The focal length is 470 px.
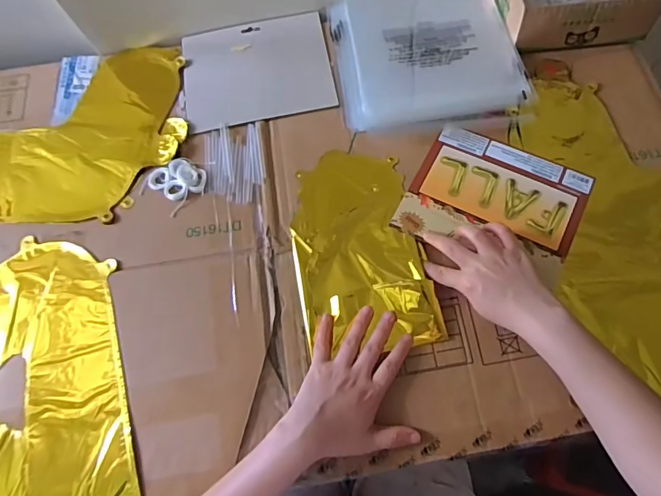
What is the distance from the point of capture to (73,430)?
51.2cm

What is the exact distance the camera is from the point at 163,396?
0.506 metres

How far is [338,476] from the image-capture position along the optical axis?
468 mm

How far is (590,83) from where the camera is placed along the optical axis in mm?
579

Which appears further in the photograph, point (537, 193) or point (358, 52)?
point (358, 52)

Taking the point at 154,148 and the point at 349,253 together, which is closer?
the point at 349,253

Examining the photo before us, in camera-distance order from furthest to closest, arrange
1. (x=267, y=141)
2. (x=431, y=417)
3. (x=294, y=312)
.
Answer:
1. (x=267, y=141)
2. (x=294, y=312)
3. (x=431, y=417)

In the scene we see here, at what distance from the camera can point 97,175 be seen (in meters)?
0.611

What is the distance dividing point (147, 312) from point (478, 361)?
0.369m

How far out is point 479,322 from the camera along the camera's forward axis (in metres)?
0.493

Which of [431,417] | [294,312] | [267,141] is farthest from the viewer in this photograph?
[267,141]

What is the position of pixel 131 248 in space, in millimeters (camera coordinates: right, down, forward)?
(-232, 0, 576)

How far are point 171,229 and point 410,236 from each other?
0.925 ft

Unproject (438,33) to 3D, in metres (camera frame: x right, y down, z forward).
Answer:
(0.147, -0.289, 0.617)

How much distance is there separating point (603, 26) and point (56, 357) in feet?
2.494

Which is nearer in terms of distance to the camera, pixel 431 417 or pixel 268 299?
pixel 431 417

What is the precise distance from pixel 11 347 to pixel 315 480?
36.9cm

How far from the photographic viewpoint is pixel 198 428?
0.494 m

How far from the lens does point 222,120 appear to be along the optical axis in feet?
2.058

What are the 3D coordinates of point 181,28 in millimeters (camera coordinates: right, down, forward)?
(-207, -309, 679)

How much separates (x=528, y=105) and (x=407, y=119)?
0.489ft

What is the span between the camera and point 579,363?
0.406 meters

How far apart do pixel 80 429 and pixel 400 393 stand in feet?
1.096
